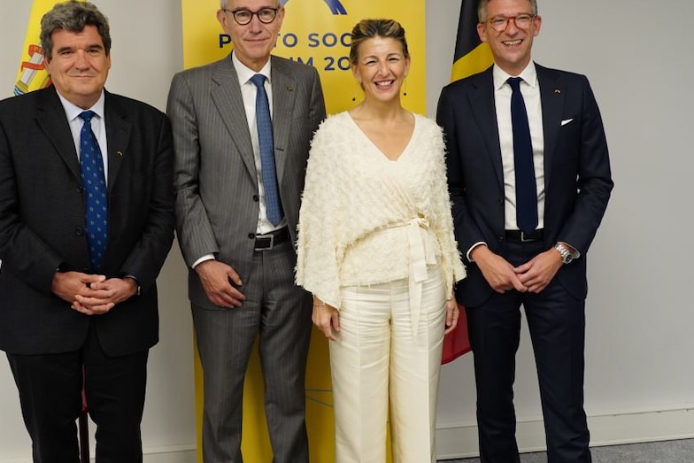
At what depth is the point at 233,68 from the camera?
2941 millimetres

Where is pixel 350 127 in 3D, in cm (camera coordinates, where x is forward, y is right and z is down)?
(273, 1, -35)

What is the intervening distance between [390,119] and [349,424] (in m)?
1.06

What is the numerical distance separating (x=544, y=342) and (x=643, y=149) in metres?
1.58

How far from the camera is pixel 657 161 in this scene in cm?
408

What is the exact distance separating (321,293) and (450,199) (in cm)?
59

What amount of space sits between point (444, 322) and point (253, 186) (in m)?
0.83

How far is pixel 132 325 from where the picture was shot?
2701mm

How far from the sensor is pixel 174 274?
358 centimetres

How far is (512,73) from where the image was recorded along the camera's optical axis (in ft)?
9.45

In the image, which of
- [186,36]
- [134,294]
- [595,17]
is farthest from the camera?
[595,17]

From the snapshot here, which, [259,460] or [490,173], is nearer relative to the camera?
[490,173]

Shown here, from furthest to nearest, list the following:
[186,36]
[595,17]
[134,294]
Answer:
[595,17] → [186,36] → [134,294]

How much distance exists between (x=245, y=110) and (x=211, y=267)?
0.59m

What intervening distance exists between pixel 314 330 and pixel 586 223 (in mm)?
1178

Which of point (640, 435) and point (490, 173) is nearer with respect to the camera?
point (490, 173)

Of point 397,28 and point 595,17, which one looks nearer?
point 397,28

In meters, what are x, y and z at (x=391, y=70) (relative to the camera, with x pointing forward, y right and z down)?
(2.67, 0.14, -0.52)

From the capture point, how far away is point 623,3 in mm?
3971

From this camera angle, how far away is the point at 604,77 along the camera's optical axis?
157 inches

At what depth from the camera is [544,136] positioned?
9.21 feet

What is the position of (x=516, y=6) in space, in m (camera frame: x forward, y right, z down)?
(2.77, 0.56, -0.75)

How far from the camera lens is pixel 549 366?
9.53 feet
